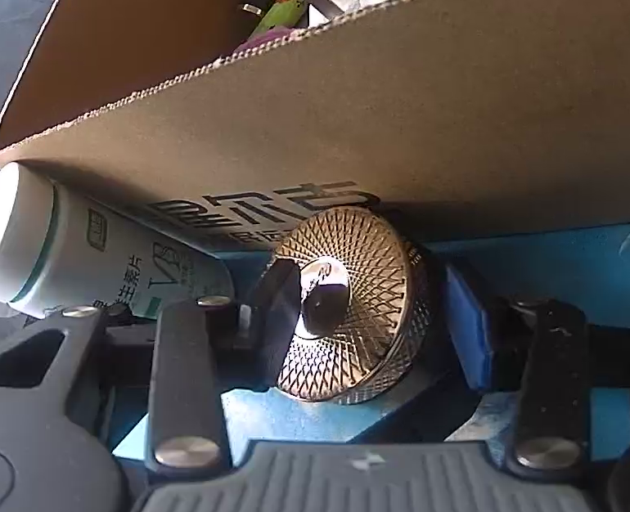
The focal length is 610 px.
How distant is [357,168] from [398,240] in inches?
0.93

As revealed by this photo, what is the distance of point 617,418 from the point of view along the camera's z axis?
0.134m

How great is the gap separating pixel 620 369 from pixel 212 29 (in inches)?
11.46

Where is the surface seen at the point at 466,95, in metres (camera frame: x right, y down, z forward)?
(0.029, -0.030, 0.110)

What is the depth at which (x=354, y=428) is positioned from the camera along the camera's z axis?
207 millimetres

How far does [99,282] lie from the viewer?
22.2 cm

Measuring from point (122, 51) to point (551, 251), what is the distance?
218mm

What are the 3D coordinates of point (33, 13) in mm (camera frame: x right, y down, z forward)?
(-685, -540, 1266)

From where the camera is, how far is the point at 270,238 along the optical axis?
0.246 metres

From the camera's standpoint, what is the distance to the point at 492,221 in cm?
17.8

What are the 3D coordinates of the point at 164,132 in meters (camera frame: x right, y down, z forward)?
(-0.040, -0.032, 0.157)

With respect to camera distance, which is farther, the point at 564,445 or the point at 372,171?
the point at 372,171

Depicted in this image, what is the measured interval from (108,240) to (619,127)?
184mm

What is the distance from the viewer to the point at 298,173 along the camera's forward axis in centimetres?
16.8

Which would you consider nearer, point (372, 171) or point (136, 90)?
point (372, 171)

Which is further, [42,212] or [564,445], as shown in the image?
[42,212]

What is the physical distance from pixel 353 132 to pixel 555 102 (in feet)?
0.154

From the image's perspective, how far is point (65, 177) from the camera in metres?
0.222

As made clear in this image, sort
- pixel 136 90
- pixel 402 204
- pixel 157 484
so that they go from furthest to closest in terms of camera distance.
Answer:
pixel 136 90, pixel 402 204, pixel 157 484

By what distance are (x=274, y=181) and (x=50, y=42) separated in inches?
5.86

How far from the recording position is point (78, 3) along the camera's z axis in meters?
0.258

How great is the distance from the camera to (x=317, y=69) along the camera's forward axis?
11.1 cm

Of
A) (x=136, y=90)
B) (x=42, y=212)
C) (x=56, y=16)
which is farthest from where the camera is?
(x=136, y=90)
